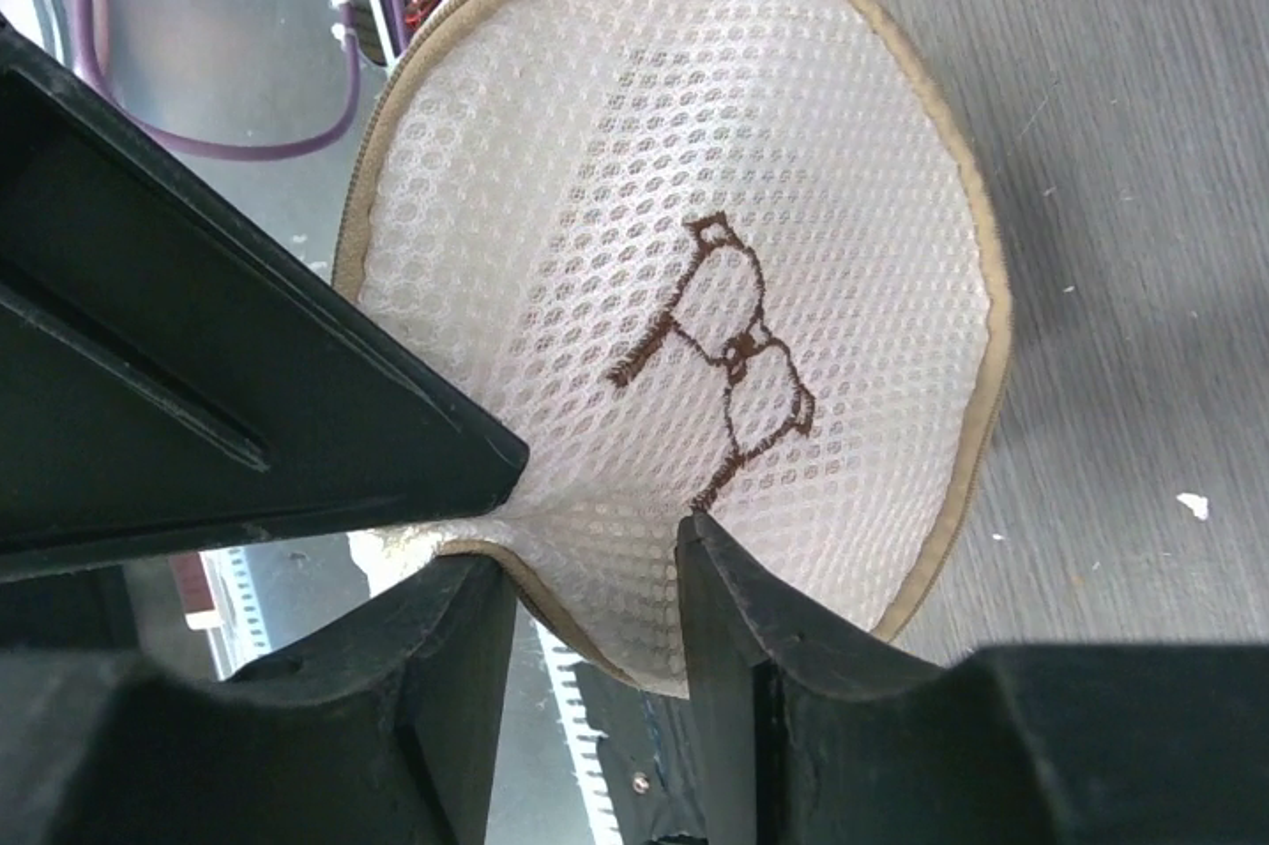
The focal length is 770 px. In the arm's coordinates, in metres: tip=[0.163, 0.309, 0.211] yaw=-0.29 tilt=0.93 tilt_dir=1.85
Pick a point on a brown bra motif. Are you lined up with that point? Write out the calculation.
Brown bra motif: pixel (741, 349)
Spot straight below the gripper: (593, 526)
Offset right in the image: about 0.017 m
Offset up in the image: about 0.034 m
Image right, in the arm's axes = (cos(yaw), sin(yaw)) = (cos(-0.29), sin(-0.29)) = (0.958, -0.286)
Image up, in the arm's axes = (-sin(yaw), cos(yaw)) = (0.286, 0.958)
Move = offset right * image right + offset up * image up = 0.017 * (0.958, -0.286) + 0.034 * (0.286, 0.958) = (0.026, 0.028) m
Goal = tip + move = (0.163, 0.309) + (0.026, 0.028) = (0.189, 0.337) m
Distance to move = sqrt(0.026^2 + 0.028^2) = 0.038 m
Lined up (within 0.02 m)? 0.038 >= 0.02, so no
